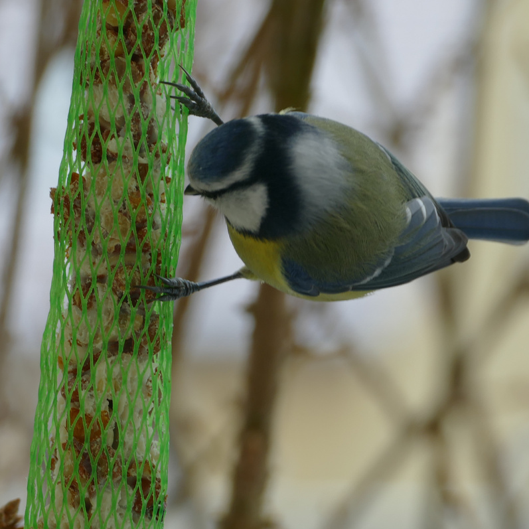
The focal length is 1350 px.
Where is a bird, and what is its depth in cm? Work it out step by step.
Position in the image: (328, 207)
Opposite edges: (190, 175), (528, 239)
Size in pixels = sqrt((528 - 190)^2 + (239 - 175)^2) = 344 px
True size: about 11.6 cm
Distance = focal length * true size / size in pixels = 1350 * 11.6 / 344 = 45.5 cm
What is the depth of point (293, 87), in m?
0.446
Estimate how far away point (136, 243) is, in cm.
38.3
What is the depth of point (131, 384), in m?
0.381
